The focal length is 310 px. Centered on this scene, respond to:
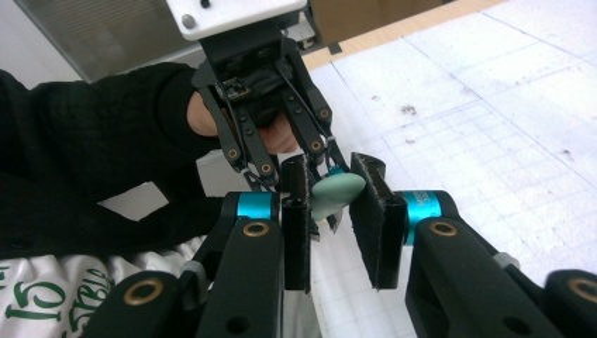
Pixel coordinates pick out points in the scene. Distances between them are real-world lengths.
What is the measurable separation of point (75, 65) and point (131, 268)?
235.0cm

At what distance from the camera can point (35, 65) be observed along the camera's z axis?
1.83 meters

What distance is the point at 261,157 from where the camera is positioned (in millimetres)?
182

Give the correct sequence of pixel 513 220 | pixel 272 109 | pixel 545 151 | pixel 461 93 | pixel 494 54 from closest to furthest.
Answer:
pixel 272 109 → pixel 513 220 → pixel 545 151 → pixel 461 93 → pixel 494 54

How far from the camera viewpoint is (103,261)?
322 mm

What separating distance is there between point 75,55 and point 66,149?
7.353 feet

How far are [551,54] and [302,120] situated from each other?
375mm

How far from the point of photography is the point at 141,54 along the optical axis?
2.17 metres

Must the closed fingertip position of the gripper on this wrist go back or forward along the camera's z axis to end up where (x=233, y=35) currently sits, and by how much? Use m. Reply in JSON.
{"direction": "forward", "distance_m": 0.058}

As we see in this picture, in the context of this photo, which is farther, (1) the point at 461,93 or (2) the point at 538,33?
(2) the point at 538,33

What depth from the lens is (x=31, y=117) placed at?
12.36 inches

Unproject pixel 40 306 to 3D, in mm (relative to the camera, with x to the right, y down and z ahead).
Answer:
(-206, 110, 243)

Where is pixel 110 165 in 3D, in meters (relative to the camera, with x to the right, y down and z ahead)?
(-0.207, -0.003, 0.336)

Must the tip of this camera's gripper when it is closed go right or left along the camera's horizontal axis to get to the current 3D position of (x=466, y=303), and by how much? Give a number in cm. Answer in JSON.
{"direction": "right", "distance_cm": 1.9}

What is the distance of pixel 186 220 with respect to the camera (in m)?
0.36

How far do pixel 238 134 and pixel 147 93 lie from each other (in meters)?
0.17

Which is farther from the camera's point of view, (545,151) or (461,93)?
(461,93)

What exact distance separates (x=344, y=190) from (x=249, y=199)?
3.1 cm

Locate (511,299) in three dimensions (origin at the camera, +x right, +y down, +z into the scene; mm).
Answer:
(36, 22, 51)

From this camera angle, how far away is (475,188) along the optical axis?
27.7cm

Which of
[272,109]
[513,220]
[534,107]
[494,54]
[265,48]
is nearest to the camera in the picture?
[265,48]

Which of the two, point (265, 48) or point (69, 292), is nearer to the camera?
point (265, 48)

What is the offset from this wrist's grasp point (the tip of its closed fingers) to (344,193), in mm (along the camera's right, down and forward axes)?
(6, 2, -13)

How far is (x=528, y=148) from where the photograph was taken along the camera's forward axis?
0.29 meters

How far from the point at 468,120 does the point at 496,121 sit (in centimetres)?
2.7

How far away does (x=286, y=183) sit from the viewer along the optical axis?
9.5 centimetres

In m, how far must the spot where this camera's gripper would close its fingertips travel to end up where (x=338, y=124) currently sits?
0.29
